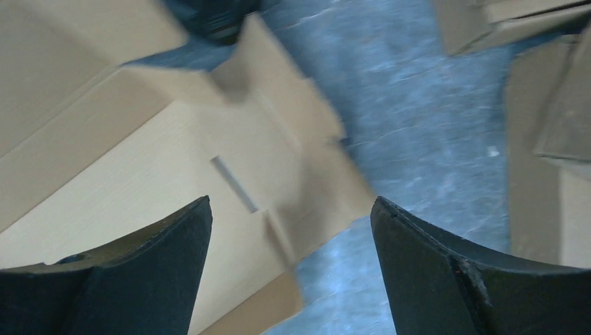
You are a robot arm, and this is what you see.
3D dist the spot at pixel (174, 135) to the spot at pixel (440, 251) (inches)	9.4
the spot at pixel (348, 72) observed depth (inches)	10.4
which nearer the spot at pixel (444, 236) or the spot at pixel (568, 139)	spot at pixel (444, 236)
